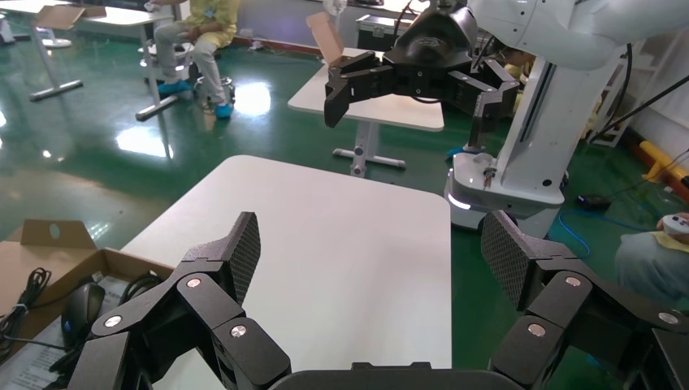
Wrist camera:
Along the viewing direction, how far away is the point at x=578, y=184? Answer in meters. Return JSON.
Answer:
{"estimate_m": 2.864}
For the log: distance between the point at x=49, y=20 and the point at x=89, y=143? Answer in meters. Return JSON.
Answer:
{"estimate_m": 0.852}
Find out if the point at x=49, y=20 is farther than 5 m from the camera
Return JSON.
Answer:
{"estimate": false}
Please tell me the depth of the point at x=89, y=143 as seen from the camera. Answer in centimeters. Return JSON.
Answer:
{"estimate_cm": 265.9}
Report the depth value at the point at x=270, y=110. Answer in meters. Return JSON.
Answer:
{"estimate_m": 3.485}
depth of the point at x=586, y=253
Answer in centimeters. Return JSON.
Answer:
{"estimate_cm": 214.6}
